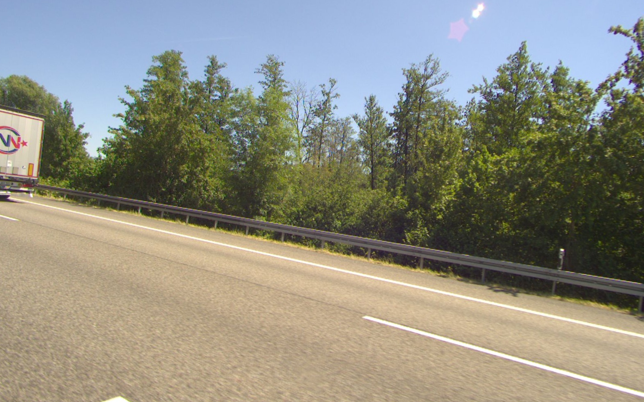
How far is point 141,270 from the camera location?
7418 mm

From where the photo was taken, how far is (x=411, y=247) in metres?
15.8

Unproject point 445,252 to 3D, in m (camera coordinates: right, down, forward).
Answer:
(4.69, 1.87, 14.96)

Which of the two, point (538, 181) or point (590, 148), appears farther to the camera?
point (538, 181)

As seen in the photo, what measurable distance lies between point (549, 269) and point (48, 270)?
1351cm

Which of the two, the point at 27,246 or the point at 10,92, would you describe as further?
the point at 10,92

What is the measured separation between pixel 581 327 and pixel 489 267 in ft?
15.5

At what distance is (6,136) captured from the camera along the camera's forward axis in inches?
701

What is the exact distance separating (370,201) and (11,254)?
12.9 metres

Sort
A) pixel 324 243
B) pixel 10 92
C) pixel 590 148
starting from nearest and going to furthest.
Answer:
pixel 590 148 → pixel 324 243 → pixel 10 92

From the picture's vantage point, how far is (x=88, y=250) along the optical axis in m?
9.03

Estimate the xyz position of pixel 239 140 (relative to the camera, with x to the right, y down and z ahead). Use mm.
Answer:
(-4590, -3292, 23096)

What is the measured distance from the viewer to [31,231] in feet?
35.3

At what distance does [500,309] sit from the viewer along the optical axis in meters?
7.87

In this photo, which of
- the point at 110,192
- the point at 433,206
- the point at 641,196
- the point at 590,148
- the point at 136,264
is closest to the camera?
the point at 136,264

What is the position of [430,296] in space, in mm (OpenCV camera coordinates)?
(2326, 1965, 8442)

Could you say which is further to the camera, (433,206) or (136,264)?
(433,206)

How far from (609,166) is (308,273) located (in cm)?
1008

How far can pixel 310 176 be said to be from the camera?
3470 centimetres

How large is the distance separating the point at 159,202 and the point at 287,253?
14023 mm

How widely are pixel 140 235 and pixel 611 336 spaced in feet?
40.8

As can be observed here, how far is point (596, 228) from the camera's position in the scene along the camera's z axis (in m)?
12.6

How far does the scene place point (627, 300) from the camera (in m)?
12.0
